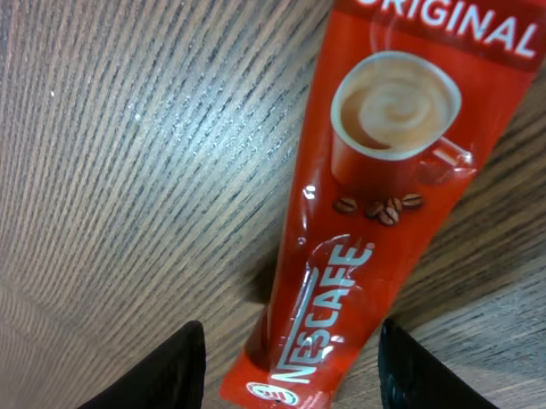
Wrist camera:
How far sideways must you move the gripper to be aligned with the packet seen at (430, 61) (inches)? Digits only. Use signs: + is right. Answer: 0.8
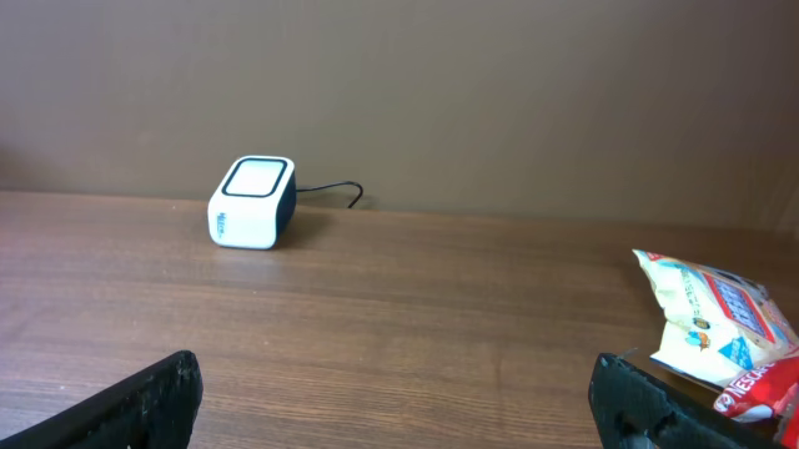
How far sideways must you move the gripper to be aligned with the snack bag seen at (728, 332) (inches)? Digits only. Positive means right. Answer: 10.7
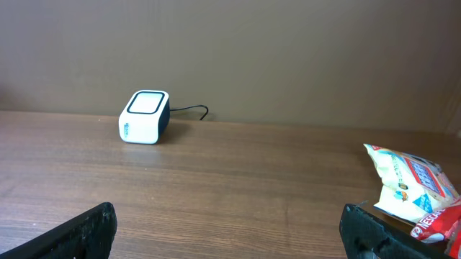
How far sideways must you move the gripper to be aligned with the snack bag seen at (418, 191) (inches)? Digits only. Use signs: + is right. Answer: 10.7
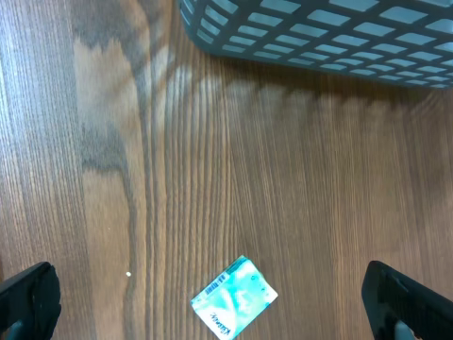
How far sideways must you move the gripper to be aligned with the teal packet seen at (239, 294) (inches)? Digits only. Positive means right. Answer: 1.1
